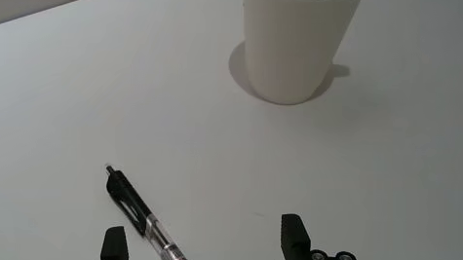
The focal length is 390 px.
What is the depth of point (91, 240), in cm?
25.3
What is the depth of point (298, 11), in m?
0.242
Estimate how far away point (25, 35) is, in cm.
38.1
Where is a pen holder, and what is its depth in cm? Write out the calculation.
Position in the image: (298, 22)
Edges: (243, 18), (354, 12)
Size in pixels = √((354 - 243)² + (18 - 12)²) = 111 px
Real size ≈ 7.5 cm
Distance = focal length · real size / size in pixels = 390 · 7.5 / 111 = 26.4 cm
